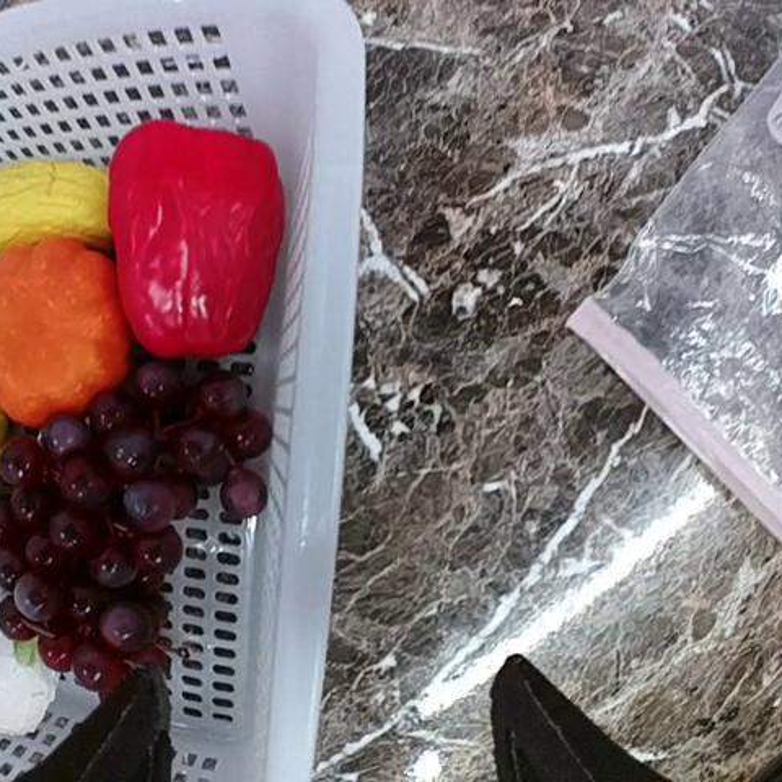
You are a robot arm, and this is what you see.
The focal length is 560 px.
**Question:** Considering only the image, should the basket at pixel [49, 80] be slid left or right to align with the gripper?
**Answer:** right

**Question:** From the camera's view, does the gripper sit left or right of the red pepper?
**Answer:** right

